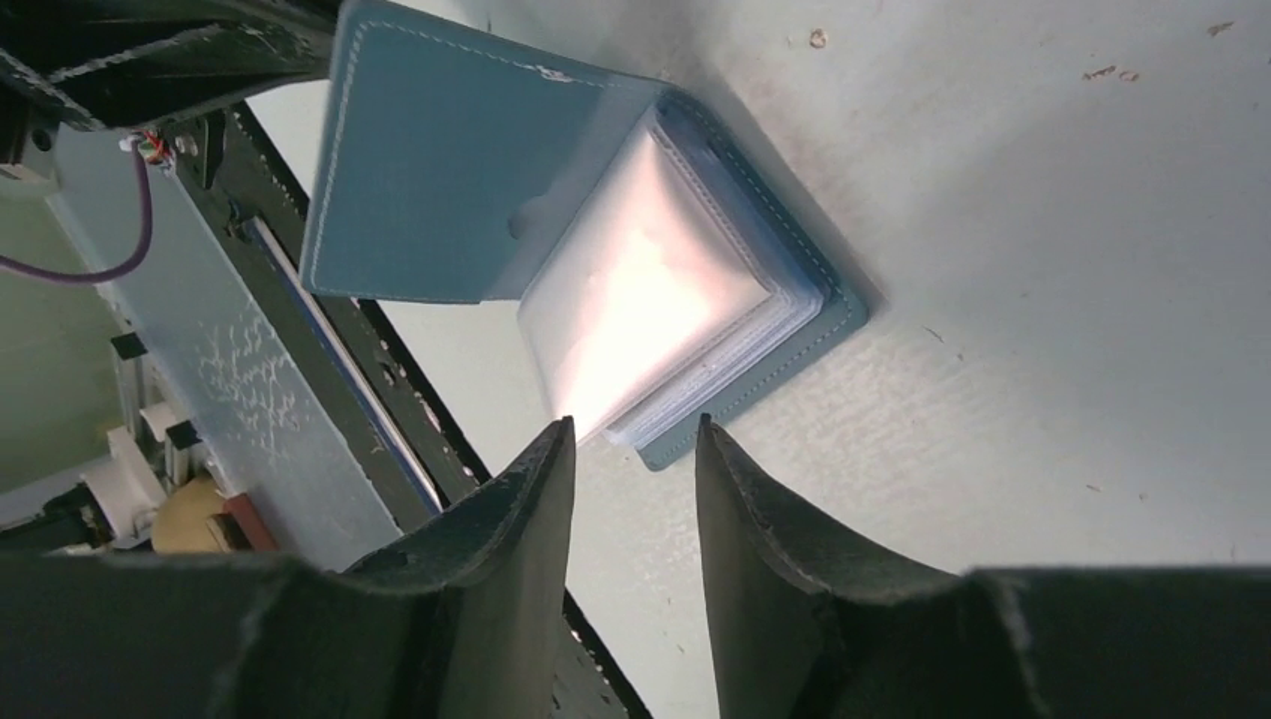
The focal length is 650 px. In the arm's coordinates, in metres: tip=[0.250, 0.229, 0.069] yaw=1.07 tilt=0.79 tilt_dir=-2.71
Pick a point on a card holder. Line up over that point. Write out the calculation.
Card holder: pixel (483, 128)
Where the gripper would land: (733, 367)
Offset right in the image ≈ -0.052 m
Offset up in the image ≈ 0.063 m
Image right, in the arm's axes = (cos(yaw), sin(yaw)) = (cos(1.07), sin(1.07)) = (0.480, 0.877)
Image up, in the arm's axes = (-sin(yaw), cos(yaw)) = (-0.877, 0.480)
Move = offset right × image right + offset up × image up = -0.052 × (0.480, 0.877) + 0.063 × (-0.877, 0.480) = (-0.080, -0.015) m
Goal = tip + move = (0.250, 0.229) + (-0.080, -0.015) = (0.170, 0.214) m
Length of the move = √((-0.080)² + (-0.015)²) = 0.081 m
Lined up before the move (within 0.02 m)? 0.081 ≥ 0.02, so no
